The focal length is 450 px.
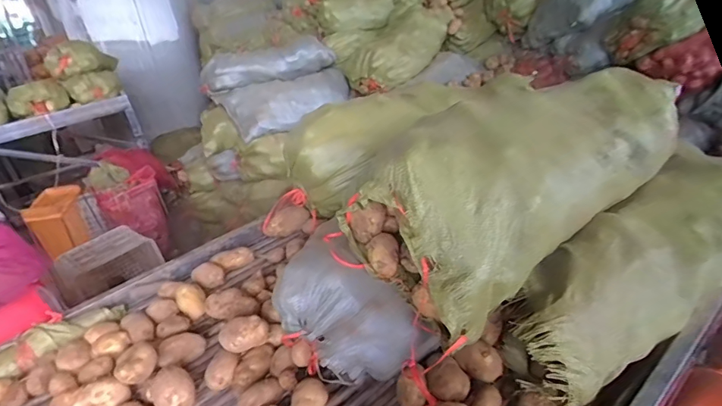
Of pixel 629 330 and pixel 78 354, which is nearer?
pixel 629 330

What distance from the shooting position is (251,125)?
2.025m

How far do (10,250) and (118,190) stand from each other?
1.406 meters

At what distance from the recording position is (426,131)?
2.351ft

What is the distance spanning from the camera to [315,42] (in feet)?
6.774

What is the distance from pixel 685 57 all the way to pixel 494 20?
67.2cm

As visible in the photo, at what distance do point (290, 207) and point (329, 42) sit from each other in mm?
1226

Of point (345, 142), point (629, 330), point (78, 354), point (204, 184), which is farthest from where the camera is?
point (204, 184)

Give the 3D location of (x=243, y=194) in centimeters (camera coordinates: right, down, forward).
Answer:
(-59.1, -4.4, 224.8)

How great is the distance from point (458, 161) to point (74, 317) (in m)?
0.873

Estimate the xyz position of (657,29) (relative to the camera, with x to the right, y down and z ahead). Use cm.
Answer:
(90.7, -53.3, 136.5)

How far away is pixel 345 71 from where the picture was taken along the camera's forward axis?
6.692ft

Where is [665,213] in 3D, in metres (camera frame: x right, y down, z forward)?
(0.511, 0.018, 0.748)

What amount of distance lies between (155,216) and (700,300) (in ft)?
7.493

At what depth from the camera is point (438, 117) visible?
733mm

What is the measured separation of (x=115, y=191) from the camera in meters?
2.217

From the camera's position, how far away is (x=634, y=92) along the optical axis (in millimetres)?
769

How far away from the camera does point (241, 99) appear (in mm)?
2081

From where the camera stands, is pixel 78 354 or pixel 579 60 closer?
pixel 78 354

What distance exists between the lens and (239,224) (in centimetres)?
217.2

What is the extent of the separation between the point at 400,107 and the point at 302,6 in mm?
1466

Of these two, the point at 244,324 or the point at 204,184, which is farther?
the point at 204,184

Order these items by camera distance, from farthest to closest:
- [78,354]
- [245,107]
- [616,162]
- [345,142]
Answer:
1. [245,107]
2. [345,142]
3. [78,354]
4. [616,162]
